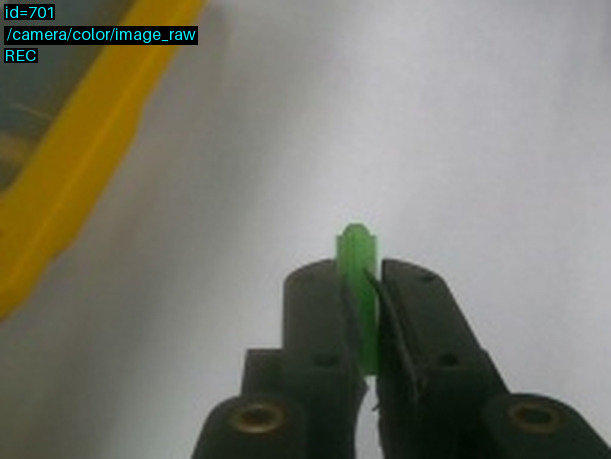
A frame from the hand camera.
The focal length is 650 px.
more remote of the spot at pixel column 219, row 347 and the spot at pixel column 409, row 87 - The spot at pixel column 409, row 87.
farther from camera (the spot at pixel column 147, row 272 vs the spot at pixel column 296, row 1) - The spot at pixel column 296, row 1.
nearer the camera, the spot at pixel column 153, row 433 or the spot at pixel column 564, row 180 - The spot at pixel column 153, row 433.
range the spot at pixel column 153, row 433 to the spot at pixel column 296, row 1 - 0.182 meters.
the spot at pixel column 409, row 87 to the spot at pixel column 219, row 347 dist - 0.129 meters.
